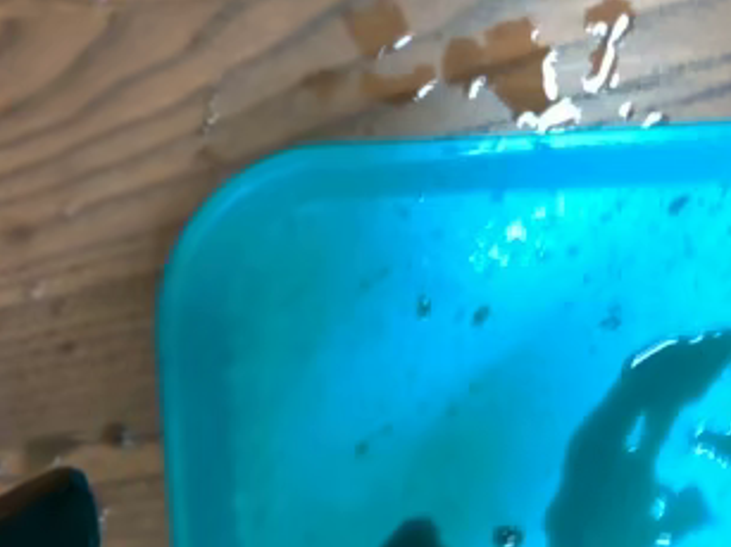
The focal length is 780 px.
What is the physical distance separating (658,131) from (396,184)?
73 millimetres

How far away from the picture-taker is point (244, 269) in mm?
223

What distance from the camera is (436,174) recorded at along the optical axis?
21.1 cm

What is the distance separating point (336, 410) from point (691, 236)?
0.372 feet

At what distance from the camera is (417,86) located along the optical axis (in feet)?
0.717

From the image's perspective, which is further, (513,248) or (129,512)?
(129,512)

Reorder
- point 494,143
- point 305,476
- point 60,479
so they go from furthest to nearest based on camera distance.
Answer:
point 305,476
point 494,143
point 60,479

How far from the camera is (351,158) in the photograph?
0.207m

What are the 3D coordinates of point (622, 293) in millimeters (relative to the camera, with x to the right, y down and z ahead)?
(74, 6, 216)

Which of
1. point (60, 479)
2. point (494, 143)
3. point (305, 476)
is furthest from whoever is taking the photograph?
point (305, 476)

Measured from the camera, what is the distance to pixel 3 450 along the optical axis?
239mm

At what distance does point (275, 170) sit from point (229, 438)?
7.9 centimetres

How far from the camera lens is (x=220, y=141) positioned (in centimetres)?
22.5

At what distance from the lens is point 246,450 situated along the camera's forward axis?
230 mm

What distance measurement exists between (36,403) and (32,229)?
50 millimetres

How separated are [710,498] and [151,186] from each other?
186 mm

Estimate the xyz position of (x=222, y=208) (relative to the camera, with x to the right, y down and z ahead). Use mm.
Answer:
(-36, -17, 208)

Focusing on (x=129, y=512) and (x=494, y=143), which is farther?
(x=129, y=512)

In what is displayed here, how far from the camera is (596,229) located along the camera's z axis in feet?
0.704

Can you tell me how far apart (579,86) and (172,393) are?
14.1 centimetres

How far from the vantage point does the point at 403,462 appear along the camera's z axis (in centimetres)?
22.6

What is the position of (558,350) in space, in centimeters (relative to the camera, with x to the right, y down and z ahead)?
(5.6, 2.2, 21.9)

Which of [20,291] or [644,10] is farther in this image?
[20,291]
